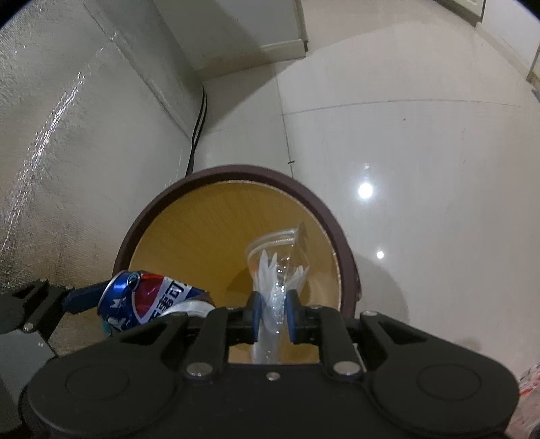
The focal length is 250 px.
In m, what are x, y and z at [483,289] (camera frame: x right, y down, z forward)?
(0.419, 0.111, 0.369)

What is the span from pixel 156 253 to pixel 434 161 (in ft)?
1.928

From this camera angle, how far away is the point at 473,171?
45.5 centimetres

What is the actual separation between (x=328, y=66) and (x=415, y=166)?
457 mm

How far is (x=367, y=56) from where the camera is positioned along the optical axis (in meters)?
0.663

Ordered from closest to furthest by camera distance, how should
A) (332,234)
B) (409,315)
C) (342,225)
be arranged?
(332,234), (409,315), (342,225)

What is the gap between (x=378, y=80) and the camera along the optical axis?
61.0 cm

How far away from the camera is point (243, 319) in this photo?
3.90 inches

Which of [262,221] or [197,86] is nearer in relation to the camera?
[262,221]

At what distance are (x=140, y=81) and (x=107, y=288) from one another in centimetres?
44.3

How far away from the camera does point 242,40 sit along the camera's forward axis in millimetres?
641

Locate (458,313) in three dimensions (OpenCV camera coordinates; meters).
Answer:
(0.349, 0.152, 0.370)

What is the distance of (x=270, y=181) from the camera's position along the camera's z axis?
0.246 m

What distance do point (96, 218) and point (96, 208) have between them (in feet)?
0.048

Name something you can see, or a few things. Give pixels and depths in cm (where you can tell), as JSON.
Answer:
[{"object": "black cable", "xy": [199, 125]}, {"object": "bin", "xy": [236, 171], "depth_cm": 25.5}, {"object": "can", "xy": [149, 297], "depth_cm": 18.7}, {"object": "crumpled clear plastic cup", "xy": [277, 257]}]

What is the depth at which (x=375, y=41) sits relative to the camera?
694 mm

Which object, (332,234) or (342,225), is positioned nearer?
(332,234)

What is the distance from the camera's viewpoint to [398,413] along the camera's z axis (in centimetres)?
3.7
